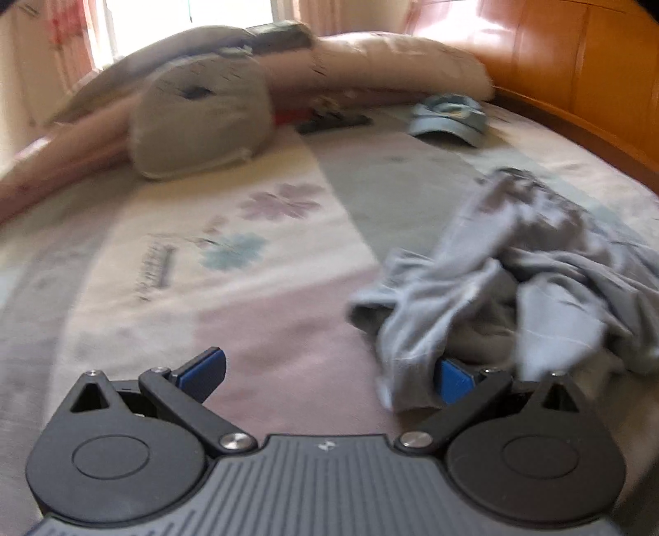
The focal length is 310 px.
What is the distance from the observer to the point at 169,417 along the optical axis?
7.0cm

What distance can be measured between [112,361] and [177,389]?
0.673 ft

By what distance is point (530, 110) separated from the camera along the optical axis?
26.98 inches

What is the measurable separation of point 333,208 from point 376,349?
20.6cm

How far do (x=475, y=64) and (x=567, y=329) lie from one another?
98.0 cm

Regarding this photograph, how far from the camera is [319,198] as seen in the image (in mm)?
387

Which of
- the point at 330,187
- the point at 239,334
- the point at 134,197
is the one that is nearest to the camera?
the point at 239,334

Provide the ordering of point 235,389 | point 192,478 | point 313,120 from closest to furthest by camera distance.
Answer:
point 192,478 < point 235,389 < point 313,120

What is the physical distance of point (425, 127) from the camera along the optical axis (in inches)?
20.79

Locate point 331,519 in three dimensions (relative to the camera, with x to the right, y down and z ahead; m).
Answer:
(0.001, 0.038, 0.038)

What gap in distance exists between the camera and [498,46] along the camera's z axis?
2.338 ft

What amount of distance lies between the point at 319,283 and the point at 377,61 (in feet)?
2.320

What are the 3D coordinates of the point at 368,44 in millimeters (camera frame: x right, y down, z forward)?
(120, -657, 674)

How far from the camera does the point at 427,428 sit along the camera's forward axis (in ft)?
0.213

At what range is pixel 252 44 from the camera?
1.987 feet

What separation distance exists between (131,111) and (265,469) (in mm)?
852

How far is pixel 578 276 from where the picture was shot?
17.7 centimetres

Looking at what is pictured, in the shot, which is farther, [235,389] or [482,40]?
[482,40]

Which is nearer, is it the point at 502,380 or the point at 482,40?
the point at 502,380

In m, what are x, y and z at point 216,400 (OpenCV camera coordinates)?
(-0.076, 0.085, 0.193)

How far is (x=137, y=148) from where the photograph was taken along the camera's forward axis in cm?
48.0

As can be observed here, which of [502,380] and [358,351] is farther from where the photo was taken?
[358,351]

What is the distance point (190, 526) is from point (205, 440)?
0.026 m
